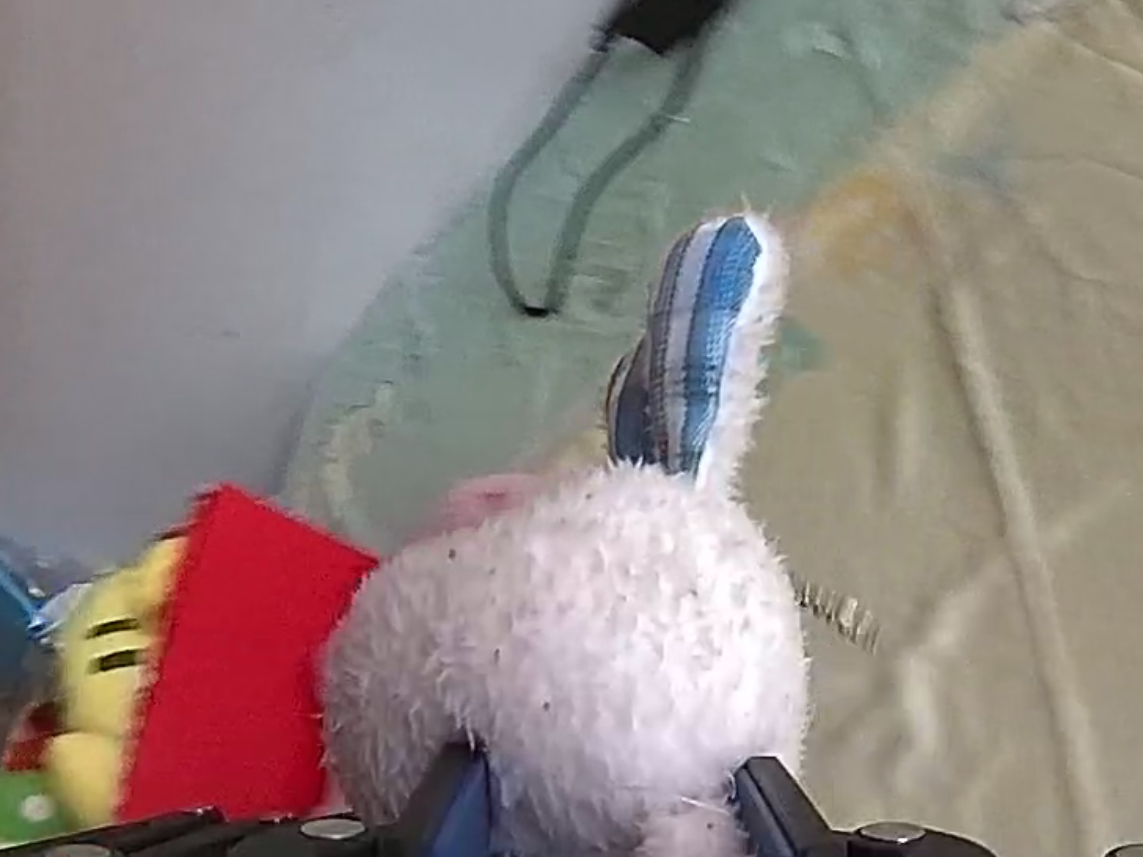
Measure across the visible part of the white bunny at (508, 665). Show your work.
Actual size ~ 6.5 cm
Opposite edges: (322, 672), (805, 654)
Size in pixels = sqrt((805 - 322)**2 + (672 - 654)**2) = 483 px
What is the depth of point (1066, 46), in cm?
31.2
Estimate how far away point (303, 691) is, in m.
0.35
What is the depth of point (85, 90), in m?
0.71
